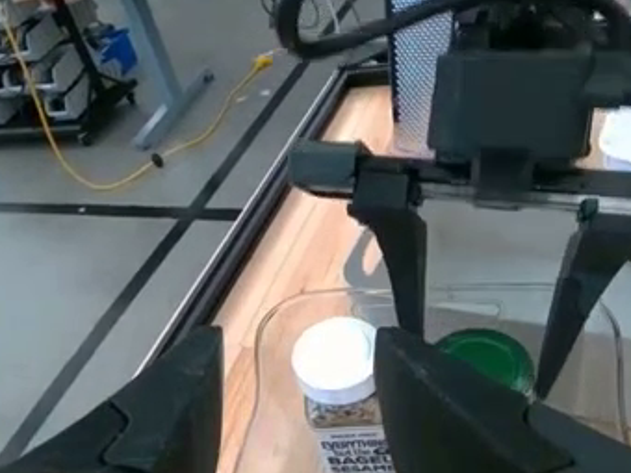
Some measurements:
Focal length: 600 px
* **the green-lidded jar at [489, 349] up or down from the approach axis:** Down
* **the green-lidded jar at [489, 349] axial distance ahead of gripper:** 15 cm
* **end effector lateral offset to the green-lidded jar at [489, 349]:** Right: 10 cm
